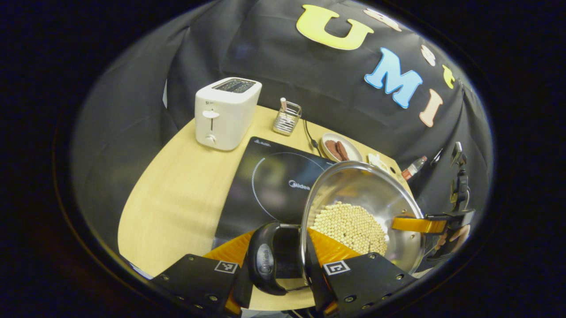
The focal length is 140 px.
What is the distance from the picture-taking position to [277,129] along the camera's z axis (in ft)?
1.67

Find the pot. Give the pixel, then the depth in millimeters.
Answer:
(367,194), 233 millimeters

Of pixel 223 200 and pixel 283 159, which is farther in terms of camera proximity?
pixel 283 159

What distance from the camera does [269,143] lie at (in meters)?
0.38

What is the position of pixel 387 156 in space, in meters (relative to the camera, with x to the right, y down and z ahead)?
(0.744, -0.053, 0.806)

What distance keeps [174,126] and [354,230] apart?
1.02 m

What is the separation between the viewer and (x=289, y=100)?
61.9 cm

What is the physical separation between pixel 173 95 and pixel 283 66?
62.2 cm

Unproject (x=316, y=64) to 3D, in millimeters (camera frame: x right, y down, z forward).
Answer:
(149, -492, 465)

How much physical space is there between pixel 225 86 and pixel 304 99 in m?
0.42

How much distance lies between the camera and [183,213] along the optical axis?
0.709ft

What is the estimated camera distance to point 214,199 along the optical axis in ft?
0.87

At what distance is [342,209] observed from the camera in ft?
0.71

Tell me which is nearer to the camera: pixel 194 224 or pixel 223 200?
pixel 194 224

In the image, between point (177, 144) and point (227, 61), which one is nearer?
point (177, 144)

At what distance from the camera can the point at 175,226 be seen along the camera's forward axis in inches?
7.40

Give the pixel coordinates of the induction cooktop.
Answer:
(269, 185)

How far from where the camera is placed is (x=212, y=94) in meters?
0.25

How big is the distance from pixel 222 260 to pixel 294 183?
0.836ft
